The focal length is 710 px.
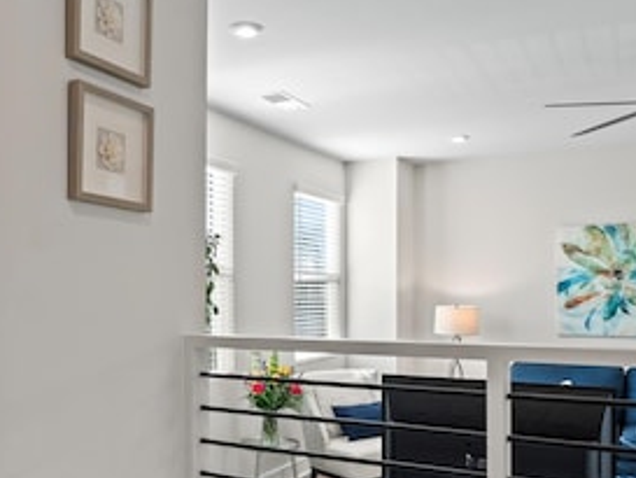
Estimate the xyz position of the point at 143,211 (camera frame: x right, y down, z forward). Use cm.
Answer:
(-51, -8, 203)

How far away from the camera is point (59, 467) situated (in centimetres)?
172

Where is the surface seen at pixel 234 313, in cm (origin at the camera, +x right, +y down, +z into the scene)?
(-56, 50, 466)

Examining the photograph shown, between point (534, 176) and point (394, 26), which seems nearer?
point (394, 26)

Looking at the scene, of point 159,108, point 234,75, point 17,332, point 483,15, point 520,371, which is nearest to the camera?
point 17,332

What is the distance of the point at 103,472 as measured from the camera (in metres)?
1.85

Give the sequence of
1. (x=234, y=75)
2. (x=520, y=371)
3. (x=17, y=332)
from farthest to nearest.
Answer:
(x=520, y=371) > (x=234, y=75) > (x=17, y=332)

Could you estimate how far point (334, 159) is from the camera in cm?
621

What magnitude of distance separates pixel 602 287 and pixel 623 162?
1.00 meters

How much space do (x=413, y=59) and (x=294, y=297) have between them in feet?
7.16

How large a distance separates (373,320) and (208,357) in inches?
157

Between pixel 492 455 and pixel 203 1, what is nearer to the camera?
pixel 492 455

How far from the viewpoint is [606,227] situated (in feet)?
19.3

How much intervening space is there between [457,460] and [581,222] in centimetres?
332

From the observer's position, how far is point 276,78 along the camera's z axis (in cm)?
404

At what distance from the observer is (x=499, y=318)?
620 centimetres

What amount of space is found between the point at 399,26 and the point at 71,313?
7.22 ft

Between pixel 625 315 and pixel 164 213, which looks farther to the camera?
pixel 625 315

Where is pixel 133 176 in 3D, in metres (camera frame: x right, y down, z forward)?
(-0.52, -0.17, 1.99)

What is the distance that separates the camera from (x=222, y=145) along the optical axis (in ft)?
15.3

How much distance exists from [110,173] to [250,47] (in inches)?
72.1

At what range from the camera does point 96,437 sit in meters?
1.83

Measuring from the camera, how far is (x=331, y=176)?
6.14 metres
